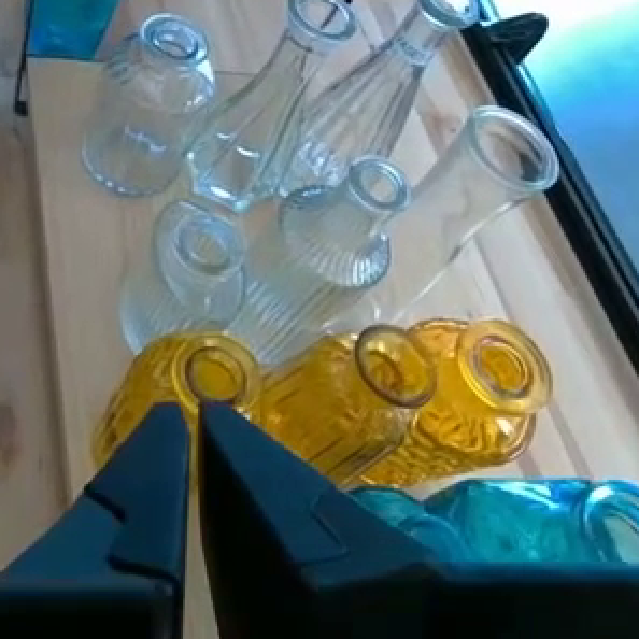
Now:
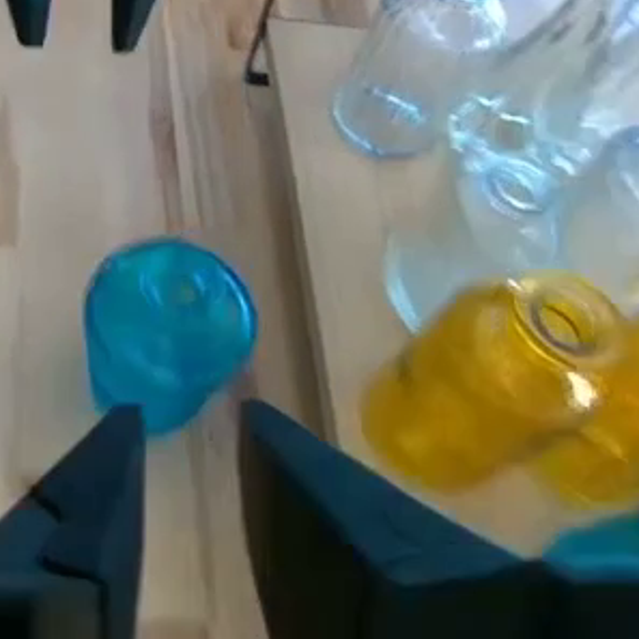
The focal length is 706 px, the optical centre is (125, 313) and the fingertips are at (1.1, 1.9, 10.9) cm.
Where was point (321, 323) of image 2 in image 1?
[60, 364]
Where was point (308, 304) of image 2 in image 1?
[51, 344]
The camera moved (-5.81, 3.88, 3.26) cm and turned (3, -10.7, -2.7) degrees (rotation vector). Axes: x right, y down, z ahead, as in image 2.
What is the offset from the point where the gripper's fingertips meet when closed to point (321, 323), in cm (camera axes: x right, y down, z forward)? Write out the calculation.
In image 1: (60, 364)
Lens distortion: small
With the camera's turn undone = (60, 364) rotated by (-3, 10.7, 2.7) degrees = (189, 401)
Disparity in x = 189 - 321 = -132 px
Pixels from centre = 189 - 125 = 64 px
Depth = (focal length · move right - pixels from centre · move ahead) / disparity = (706 · (-5.81) - 64 · 3.26) / (-132) = (-4101.86 - 208.64) / (-132) = -4310.5 / (-132) = 32.7 cm
Right of the camera = (x - centre x) · depth / focal length = (321 - 125) · 32.7 / 706 = 9.1 cm
Down from the camera = (y - centre y) · depth / focal length = (323 - 313) · 32.7 / 706 = 0.5 cm
Offset = (right, down, depth) - fingertips = (9.1, 0.5, 32.7) - (1.1, 1.9, 10.9) = (8.0, -1.4, 21.8) cm
Between the fingers? no
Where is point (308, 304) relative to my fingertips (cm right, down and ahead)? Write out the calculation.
In image 1: (51, 344)
Lens distortion: small
With the camera's turn undone = (51, 344) rotated by (-3, 10.7, 2.7) degrees = (181, 381)
Disparity in x = 181 - 308 = -127 px
Pixels from centre = 181 - 125 = 56 px
Depth = (focal length · move right - pixels from centre · move ahead) / disparity = (706 · (-5.81) - 56 · 3.26) / (-127) = (-4101.86 - 182.56) / (-127) = -4284.42 / (-127) = 33.7 cm
Right of the camera = (x - centre x) · depth / focal length = (308 - 125) · 33.7 / 706 = 8.7 cm
Down from the camera = (y - centre y) · depth / focal length = (304 - 313) · 33.7 / 706 = -0.4 cm
Offset = (right, down, depth) - fingertips = (8.7, -0.4, 33.7) - (1.1, 1.9, 10.9) = (7.6, -2.3, 22.8) cm
Between the fingers? no
